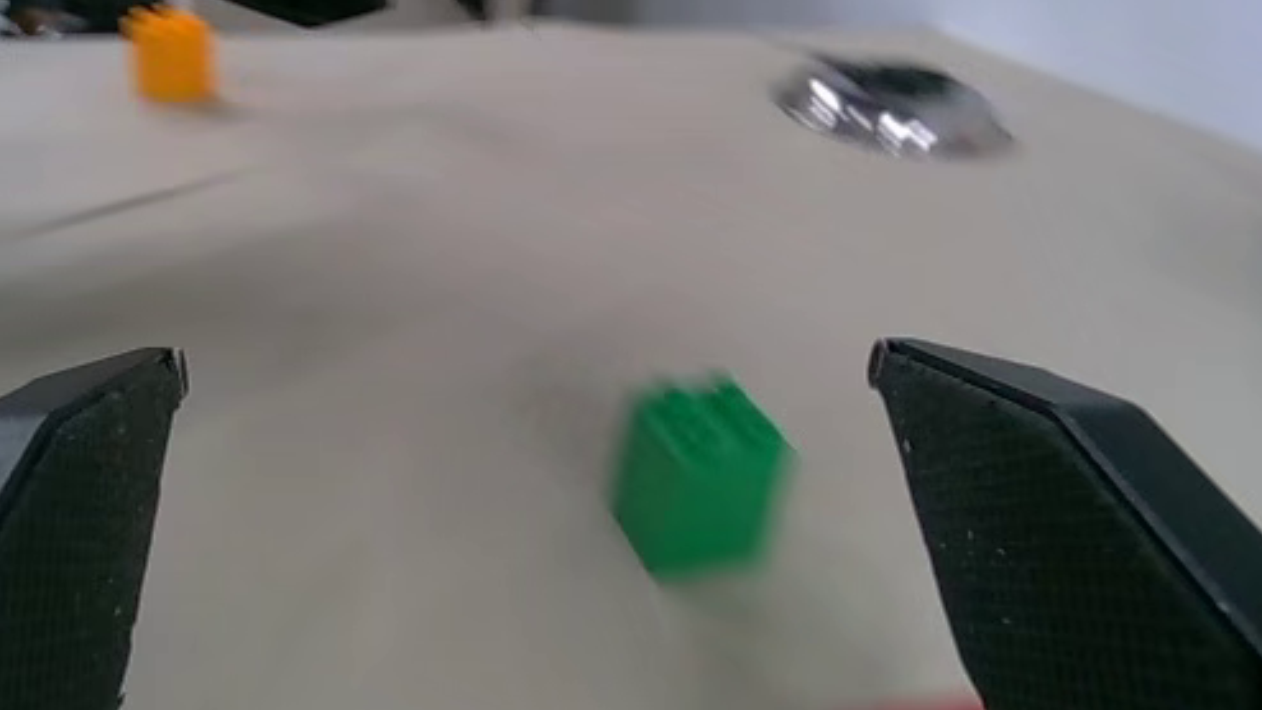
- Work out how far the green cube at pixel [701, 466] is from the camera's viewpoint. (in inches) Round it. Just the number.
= 10
